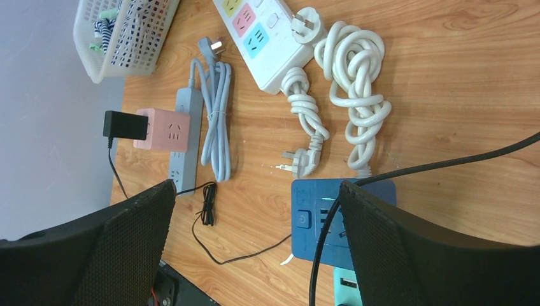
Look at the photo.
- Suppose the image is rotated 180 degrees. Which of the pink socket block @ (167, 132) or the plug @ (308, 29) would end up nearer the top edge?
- The pink socket block
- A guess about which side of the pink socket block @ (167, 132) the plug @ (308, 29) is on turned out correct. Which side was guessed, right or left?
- Right
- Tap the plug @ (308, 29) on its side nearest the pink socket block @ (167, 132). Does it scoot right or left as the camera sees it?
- Right
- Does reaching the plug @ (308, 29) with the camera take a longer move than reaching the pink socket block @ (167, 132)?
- No
